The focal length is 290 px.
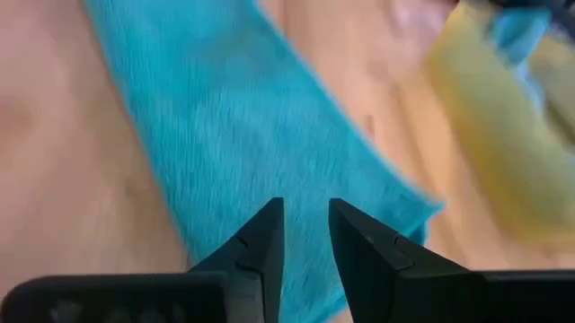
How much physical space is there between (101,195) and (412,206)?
0.576ft

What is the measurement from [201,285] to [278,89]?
19.7 cm

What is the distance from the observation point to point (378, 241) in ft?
0.234

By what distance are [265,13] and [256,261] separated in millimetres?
280

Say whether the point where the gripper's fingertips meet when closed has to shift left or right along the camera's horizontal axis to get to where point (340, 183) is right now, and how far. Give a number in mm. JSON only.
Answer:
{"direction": "right", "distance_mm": 24}

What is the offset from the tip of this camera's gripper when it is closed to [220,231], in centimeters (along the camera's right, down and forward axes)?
(-4.3, 1.7, 3.3)

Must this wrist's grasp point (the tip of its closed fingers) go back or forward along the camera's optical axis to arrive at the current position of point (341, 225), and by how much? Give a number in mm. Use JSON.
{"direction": "back", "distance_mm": 19}

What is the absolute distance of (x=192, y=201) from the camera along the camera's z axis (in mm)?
148

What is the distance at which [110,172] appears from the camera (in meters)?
0.148

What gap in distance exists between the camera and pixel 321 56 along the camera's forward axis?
276 mm

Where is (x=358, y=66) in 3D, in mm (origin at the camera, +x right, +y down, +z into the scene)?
(72, -93, 289)

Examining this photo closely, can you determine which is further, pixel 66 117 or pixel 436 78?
pixel 436 78

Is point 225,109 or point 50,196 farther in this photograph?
point 225,109

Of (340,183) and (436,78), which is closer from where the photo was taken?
(340,183)

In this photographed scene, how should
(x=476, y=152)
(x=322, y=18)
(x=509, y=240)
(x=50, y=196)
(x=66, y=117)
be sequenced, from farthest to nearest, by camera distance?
(x=322, y=18) > (x=476, y=152) > (x=509, y=240) > (x=66, y=117) > (x=50, y=196)

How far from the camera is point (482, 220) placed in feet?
0.730

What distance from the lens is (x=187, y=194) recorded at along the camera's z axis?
5.87 inches

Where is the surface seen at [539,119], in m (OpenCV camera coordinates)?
(0.185, -0.030, 0.211)

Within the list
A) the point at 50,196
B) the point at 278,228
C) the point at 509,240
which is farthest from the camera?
the point at 509,240

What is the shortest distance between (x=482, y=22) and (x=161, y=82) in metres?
0.347

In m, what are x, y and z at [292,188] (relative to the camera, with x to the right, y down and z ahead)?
(0.003, 0.017, 0.174)

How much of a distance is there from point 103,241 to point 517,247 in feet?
0.898

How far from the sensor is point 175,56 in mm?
202

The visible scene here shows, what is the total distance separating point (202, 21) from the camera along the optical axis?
23.4 cm

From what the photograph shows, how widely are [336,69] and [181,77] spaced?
14.4 centimetres

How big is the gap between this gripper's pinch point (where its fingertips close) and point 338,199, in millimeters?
10

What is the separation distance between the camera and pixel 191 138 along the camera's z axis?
0.168m
